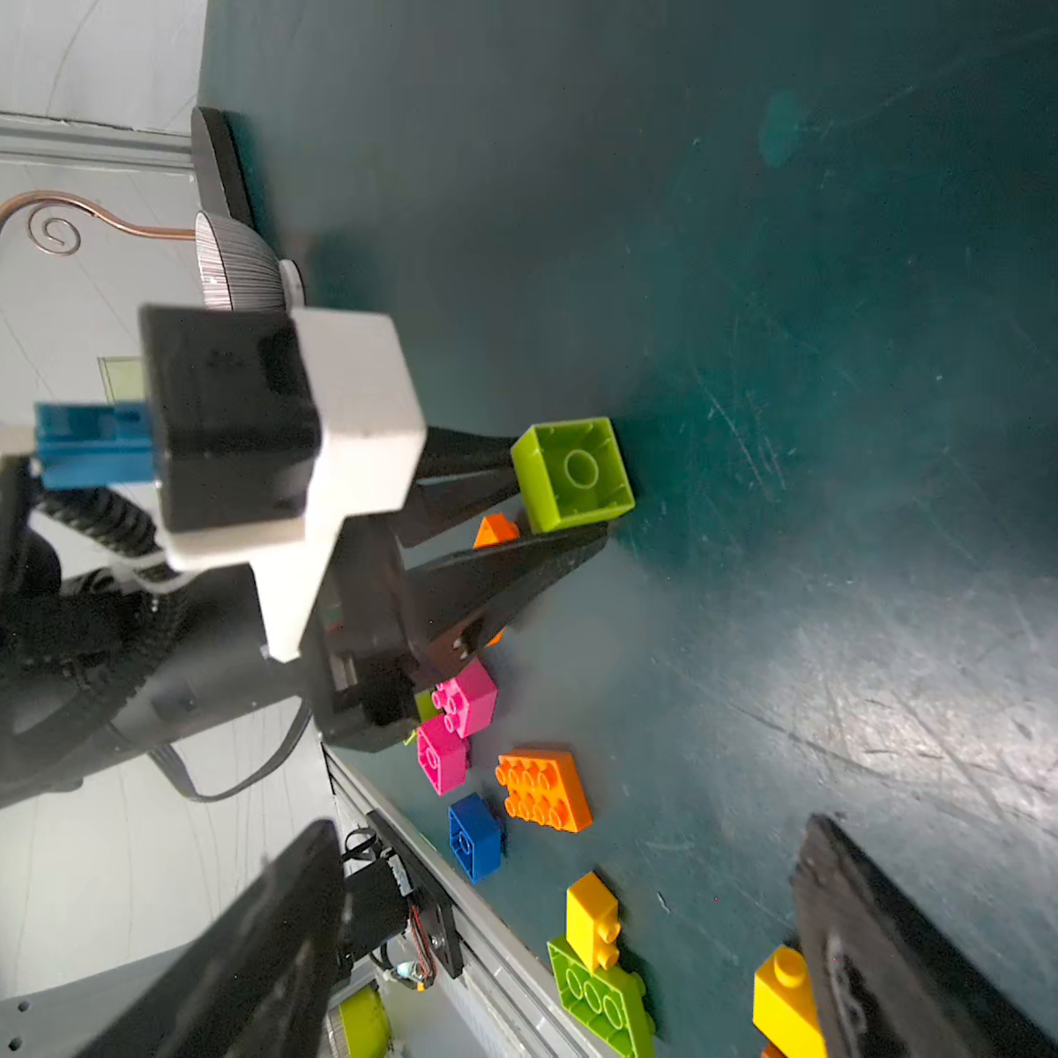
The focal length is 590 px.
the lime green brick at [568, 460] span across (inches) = 1.4
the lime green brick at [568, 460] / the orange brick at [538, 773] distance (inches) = 6.4
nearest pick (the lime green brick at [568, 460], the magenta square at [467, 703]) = lime green brick
